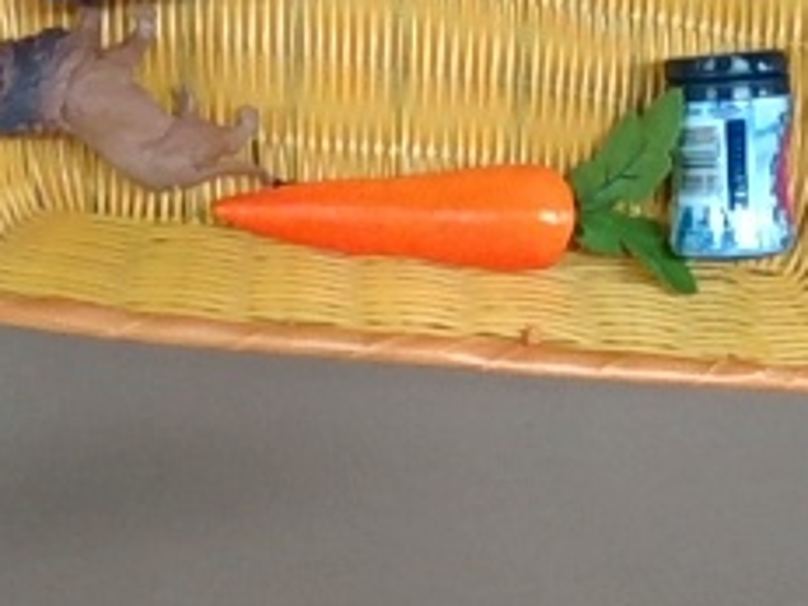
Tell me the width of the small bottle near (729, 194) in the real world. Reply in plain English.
Just about 4.2 cm.

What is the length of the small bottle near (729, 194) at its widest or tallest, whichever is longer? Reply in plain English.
That's around 7.7 cm.

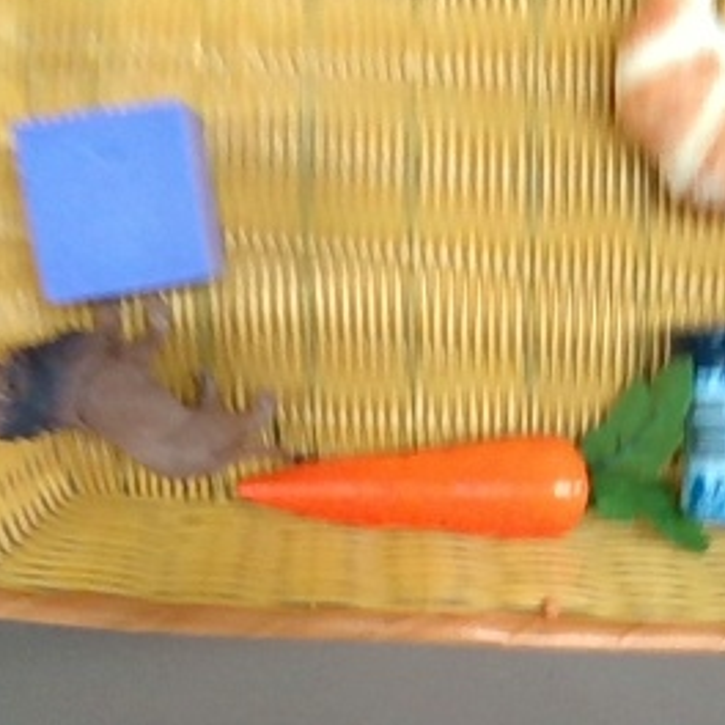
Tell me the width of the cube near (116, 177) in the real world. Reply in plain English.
Just about 6.4 cm.

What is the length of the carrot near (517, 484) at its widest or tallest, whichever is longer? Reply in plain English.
That's around 14.2 cm.

